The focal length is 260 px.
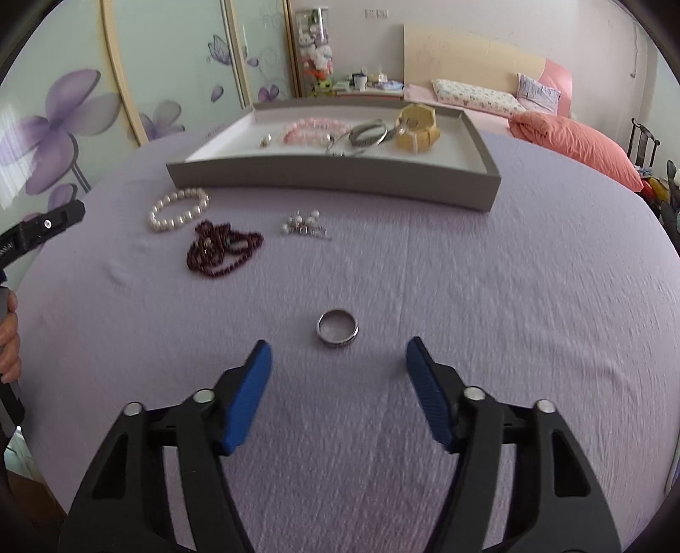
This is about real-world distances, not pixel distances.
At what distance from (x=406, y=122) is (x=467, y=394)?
1.020 ft

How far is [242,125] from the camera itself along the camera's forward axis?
1.095 ft

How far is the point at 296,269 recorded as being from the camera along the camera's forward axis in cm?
16.2

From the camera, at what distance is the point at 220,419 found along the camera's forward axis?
6.7cm

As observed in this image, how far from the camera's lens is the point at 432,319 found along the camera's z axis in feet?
0.44

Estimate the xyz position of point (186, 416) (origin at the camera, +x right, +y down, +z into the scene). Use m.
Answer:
(-0.046, 0.042, 0.061)

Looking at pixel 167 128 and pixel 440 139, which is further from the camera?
pixel 167 128

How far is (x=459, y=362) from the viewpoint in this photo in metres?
0.12

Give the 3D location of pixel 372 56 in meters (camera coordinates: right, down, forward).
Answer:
(0.256, -1.710, 1.502)

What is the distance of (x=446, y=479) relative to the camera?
83 millimetres

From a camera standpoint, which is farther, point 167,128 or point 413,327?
point 167,128

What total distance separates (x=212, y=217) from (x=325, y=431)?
189mm

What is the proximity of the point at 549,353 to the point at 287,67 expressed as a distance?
2.27m

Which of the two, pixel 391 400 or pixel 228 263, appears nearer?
pixel 391 400

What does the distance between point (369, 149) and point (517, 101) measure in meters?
1.94

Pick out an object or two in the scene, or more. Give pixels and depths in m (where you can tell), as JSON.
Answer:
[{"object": "yellow watch", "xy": [418, 125]}, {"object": "grey tray", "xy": [331, 181], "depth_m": 0.202}, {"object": "pink bead bracelet", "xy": [316, 128]}, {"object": "dark red bead necklace", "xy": [222, 253]}, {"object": "white pearl bracelet", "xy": [178, 208]}, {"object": "silver ring", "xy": [337, 329]}]

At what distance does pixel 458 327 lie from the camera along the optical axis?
5.12 inches

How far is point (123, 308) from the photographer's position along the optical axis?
0.15 m
